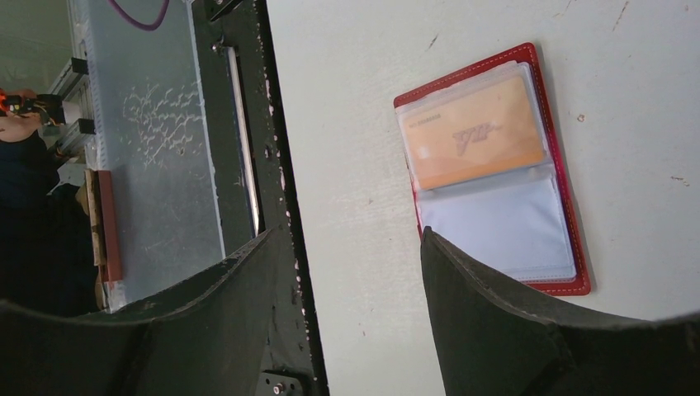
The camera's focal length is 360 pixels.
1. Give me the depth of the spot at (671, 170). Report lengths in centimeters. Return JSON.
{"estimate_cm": 18.7}
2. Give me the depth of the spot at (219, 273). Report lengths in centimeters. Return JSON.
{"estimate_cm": 9.6}
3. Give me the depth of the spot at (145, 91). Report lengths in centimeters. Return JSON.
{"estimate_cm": 54.6}
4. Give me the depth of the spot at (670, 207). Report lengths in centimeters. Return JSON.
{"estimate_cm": 18.8}
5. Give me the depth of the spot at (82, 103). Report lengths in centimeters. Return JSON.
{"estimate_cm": 72.2}
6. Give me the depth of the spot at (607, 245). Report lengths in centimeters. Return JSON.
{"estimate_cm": 20.5}
